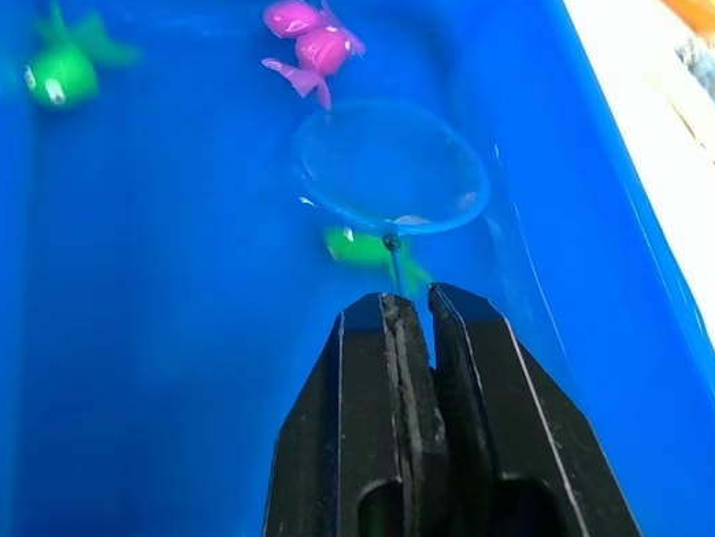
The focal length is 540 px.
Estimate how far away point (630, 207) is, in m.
0.161
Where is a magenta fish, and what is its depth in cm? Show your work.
Pixel: (325, 43)
Endpoints: (266, 9), (337, 67)
Size in pixels = sqrt((337 - 266)^2 + (67 - 9)^2) = 92 px
Physical size ≈ 3.3 cm
Depth = focal length * physical size / size in pixels = 540 * 3.3 / 92 = 19.4 cm
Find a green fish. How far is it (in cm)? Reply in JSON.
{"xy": [59, 76], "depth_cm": 14.4}
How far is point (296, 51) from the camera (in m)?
0.195
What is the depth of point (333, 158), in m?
0.179
